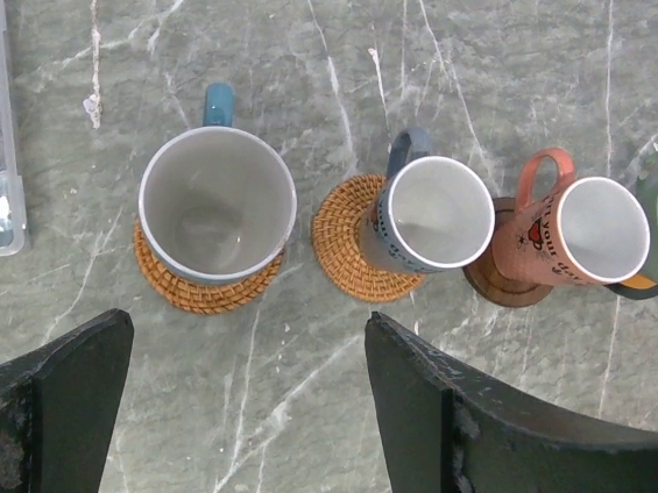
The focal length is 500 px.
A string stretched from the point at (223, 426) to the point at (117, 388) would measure 22.7cm.
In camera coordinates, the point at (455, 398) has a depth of 8.6cm.
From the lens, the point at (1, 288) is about 31.2cm away.
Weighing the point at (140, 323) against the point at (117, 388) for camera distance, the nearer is the point at (117, 388).
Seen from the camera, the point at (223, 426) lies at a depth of 33.9cm.
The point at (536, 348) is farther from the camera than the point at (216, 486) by 9.1cm.
